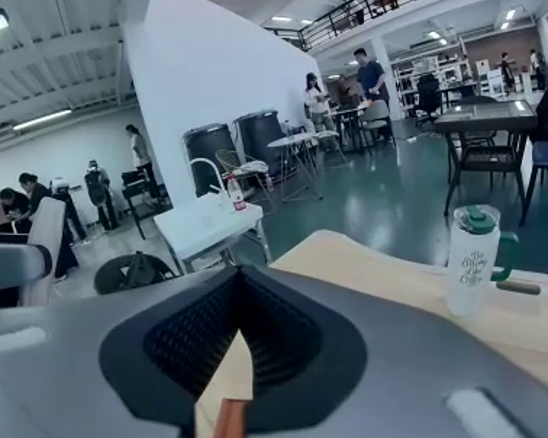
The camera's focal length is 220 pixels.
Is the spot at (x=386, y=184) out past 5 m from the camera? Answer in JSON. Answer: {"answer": false}
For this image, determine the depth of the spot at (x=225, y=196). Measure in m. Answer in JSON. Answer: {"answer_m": 1.260}
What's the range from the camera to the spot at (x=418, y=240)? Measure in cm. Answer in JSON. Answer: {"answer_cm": 134.6}
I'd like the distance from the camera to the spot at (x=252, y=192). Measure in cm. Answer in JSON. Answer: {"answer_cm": 290.8}
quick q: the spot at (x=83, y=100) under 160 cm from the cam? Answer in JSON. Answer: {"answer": false}
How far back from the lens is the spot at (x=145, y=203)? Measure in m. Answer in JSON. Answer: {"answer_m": 3.625}
